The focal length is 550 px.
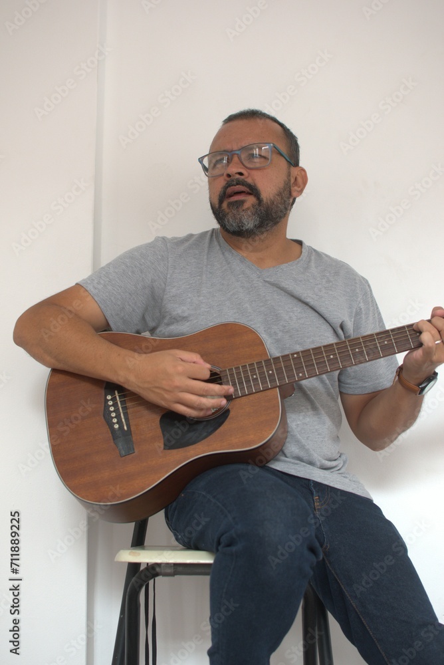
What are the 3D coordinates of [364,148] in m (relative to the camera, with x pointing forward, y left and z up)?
(1.98, -0.51, 0.66)

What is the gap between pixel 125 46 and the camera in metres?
2.00

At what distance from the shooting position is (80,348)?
123cm

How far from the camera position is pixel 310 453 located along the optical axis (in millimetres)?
1308

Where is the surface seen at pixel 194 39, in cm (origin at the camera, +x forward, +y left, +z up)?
(203, 10, 108)

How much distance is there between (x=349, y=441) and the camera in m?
1.82

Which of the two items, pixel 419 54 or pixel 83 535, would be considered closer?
pixel 83 535

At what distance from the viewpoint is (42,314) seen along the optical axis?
1.28 m

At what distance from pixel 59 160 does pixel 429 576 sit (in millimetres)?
1753

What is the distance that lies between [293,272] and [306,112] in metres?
0.80

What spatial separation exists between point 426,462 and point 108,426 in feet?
3.58

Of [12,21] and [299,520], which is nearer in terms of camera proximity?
[299,520]

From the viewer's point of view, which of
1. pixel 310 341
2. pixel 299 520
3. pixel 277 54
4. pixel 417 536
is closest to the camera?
pixel 299 520

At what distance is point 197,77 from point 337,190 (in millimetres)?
664

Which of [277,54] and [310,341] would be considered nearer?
[310,341]

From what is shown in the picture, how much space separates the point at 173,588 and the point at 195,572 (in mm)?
734

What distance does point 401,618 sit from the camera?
110cm

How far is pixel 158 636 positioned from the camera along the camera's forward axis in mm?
1702

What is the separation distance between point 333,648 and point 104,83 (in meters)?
2.04

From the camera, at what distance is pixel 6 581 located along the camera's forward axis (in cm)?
152

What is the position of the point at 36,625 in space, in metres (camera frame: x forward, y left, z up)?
(1.52, 0.52, -0.81)

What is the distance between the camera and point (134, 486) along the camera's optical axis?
44.3 inches

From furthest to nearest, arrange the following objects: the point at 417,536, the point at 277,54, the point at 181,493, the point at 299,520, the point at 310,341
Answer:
the point at 277,54, the point at 417,536, the point at 310,341, the point at 181,493, the point at 299,520
